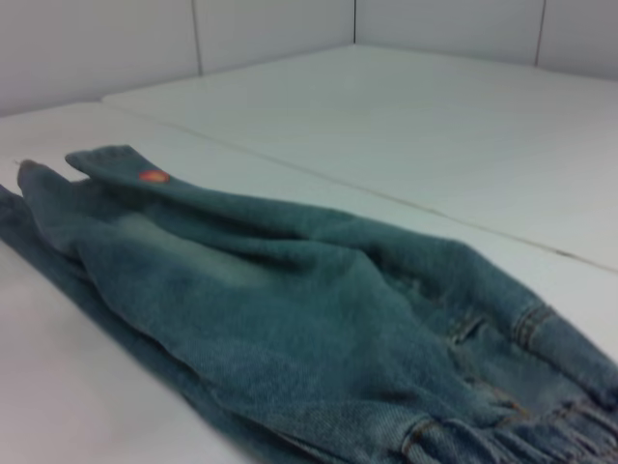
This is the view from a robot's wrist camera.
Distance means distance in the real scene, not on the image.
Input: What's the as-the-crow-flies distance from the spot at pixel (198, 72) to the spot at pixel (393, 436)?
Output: Approximately 33.1 inches.
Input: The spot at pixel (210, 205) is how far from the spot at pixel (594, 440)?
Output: Approximately 11.4 inches.
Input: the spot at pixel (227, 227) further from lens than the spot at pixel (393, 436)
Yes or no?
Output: Yes.
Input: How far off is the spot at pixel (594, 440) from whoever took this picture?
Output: Approximately 10.6 inches.
